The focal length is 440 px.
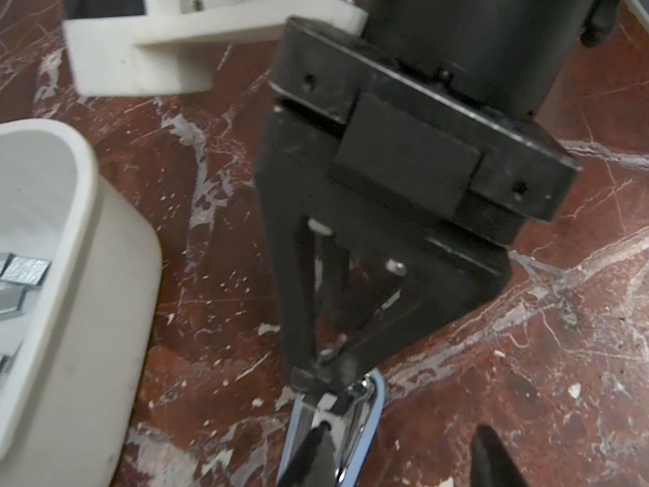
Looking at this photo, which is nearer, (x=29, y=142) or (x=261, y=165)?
(x=261, y=165)

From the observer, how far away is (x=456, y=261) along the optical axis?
0.100 m

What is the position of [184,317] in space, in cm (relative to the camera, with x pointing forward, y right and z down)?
(22.0, -6.1, 3.0)

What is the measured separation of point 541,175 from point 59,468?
0.172m

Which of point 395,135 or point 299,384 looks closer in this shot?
point 395,135

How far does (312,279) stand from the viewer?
5.08 inches

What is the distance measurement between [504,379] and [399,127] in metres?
0.114

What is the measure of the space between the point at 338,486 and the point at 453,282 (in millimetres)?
92

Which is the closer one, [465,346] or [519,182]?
[519,182]

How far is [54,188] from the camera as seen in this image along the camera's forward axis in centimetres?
23.0

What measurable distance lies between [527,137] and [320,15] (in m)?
0.056

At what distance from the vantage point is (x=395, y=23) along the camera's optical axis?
101mm

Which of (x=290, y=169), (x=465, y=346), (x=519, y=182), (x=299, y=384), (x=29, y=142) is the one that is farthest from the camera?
(x=29, y=142)

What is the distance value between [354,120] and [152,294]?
15.8cm

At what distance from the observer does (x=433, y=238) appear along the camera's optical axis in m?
0.100

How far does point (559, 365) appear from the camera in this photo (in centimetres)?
15.3

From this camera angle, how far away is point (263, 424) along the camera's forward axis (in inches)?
7.32

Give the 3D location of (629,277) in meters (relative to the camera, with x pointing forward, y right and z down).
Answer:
(0.155, 0.118, 0.013)

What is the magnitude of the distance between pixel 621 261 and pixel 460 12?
123mm

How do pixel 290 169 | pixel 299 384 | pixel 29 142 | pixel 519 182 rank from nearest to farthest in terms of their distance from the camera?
1. pixel 519 182
2. pixel 290 169
3. pixel 299 384
4. pixel 29 142

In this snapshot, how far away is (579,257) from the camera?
165 mm

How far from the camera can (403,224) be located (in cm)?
10.2

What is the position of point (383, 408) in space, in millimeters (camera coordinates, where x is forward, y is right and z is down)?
(171, 23, 57)
